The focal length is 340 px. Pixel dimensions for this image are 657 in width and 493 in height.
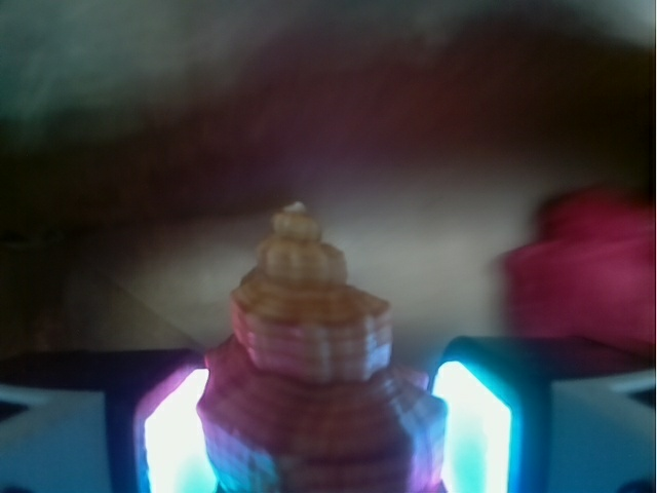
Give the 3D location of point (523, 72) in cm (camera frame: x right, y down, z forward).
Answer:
(7.8, -6.6, 11.9)

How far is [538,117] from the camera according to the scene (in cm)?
12.3

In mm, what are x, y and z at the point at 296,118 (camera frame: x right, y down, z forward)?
(-6, -49, 124)

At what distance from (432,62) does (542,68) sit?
0.04 m

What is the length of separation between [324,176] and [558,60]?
0.10 metres

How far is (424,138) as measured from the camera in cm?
12.6

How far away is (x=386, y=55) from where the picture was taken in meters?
0.12

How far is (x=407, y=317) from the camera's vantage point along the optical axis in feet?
0.46

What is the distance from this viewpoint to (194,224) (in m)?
0.13

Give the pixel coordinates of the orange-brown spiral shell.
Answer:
(309, 359)

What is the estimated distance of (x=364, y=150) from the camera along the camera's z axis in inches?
4.99

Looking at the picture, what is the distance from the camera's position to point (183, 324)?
0.462ft

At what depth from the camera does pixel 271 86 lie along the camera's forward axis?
0.397ft

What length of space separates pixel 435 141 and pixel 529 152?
3.7cm

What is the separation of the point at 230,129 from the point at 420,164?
7.3 centimetres
